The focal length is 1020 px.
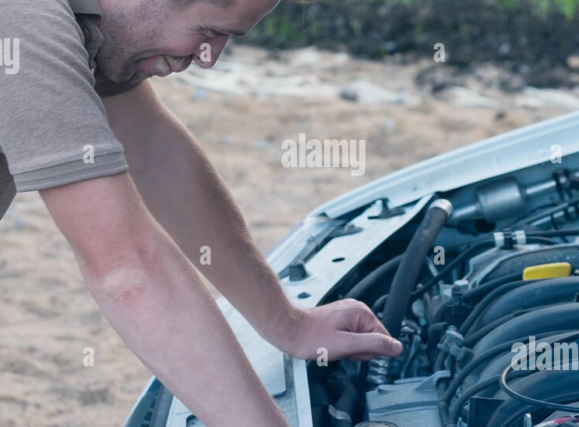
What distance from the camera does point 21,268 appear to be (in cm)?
477

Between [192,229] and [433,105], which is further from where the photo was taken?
[433,105]

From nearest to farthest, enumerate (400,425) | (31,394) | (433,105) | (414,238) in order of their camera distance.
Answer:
(400,425), (414,238), (31,394), (433,105)

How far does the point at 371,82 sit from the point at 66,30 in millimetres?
5197

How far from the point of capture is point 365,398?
2.29m

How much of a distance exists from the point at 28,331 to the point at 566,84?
379 cm

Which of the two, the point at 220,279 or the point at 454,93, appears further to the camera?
the point at 454,93

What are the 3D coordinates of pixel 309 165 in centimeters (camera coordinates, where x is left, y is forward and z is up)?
(-12, 576, 27)

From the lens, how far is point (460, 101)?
6.33 metres

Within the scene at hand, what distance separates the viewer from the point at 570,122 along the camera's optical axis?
292cm

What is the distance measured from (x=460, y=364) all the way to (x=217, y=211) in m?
0.65

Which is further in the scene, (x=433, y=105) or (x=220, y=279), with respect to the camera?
(x=433, y=105)

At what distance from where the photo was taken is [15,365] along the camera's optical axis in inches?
159

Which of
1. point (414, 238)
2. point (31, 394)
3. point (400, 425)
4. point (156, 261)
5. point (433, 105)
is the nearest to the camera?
point (156, 261)

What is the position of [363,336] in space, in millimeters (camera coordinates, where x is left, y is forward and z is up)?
(-162, 2215, -268)

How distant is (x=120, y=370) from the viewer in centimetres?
404

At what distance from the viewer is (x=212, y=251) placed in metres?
2.26

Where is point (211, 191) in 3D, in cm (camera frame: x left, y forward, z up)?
(17, 229, 5)

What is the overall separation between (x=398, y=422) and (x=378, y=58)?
510 centimetres

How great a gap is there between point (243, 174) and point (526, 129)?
9.41 feet

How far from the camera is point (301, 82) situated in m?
6.77

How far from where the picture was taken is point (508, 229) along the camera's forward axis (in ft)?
9.20

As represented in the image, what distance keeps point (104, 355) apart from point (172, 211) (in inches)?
78.9
